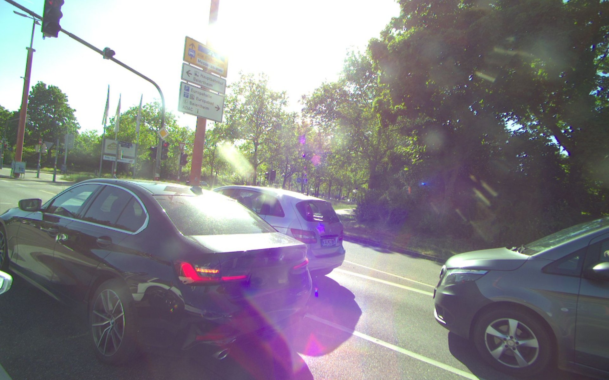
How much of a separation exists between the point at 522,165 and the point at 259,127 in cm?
2438

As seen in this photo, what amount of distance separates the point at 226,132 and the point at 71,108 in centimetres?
4172

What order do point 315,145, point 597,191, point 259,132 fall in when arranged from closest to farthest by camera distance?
point 597,191
point 315,145
point 259,132

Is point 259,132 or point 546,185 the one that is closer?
point 546,185

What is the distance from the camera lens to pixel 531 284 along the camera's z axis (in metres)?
3.24

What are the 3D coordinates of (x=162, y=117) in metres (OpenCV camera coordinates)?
(-17.89, -9.80, 39.04)

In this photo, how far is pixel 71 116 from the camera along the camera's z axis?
5658 cm

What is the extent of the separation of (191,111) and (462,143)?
1078cm

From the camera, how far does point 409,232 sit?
14573 millimetres

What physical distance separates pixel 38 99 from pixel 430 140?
213ft

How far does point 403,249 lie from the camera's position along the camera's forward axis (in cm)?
1180

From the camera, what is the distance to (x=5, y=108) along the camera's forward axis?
6425cm

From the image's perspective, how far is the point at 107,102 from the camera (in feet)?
108

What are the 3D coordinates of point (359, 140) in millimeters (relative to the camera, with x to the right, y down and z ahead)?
(5560, -5851, 32569)

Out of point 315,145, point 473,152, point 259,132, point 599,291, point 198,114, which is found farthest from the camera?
point 259,132

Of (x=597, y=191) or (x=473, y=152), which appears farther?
(x=597, y=191)

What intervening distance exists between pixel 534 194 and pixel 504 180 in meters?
1.72

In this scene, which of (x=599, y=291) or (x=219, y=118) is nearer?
(x=599, y=291)

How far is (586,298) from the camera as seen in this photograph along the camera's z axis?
2.96m

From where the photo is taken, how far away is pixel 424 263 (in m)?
9.95

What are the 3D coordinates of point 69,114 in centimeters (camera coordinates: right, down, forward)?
(-4234, -1450, 5606)

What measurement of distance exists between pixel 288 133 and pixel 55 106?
4679 cm

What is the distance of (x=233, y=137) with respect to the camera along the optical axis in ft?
109
